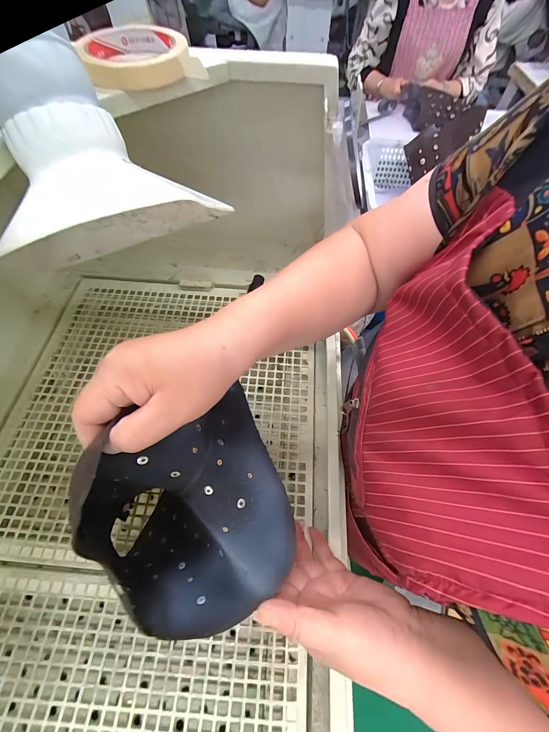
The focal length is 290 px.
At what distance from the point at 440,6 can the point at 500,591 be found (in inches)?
58.74

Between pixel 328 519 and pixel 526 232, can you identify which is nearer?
pixel 526 232

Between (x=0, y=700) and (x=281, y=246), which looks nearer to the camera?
(x=0, y=700)

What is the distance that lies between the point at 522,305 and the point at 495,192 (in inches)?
3.22

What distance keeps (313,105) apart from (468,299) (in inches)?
12.80

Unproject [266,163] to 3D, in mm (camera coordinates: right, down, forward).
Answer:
(-13, -309, 436)

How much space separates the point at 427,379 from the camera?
0.201 meters

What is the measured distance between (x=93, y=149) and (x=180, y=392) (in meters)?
0.178

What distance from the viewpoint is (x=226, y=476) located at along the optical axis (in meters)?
0.233

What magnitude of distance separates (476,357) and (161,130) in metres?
0.363

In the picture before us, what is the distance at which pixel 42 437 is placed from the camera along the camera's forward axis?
402 mm

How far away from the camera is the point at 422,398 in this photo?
19.6 cm

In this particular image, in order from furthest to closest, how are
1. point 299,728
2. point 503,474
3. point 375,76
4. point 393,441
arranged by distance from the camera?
1. point 375,76
2. point 299,728
3. point 393,441
4. point 503,474

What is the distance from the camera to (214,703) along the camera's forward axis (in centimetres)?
28.3

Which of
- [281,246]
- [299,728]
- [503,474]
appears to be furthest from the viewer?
[281,246]

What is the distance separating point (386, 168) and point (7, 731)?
112.3 centimetres

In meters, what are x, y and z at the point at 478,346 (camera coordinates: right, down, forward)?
(0.117, -0.011, 0.164)

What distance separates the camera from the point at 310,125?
37.0cm

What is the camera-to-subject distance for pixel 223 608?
249mm

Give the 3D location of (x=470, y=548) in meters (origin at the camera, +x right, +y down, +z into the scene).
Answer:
(0.102, 0.095, 0.149)

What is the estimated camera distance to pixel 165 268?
0.556 meters

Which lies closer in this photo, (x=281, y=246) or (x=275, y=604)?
(x=275, y=604)

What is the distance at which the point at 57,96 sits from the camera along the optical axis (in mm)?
191
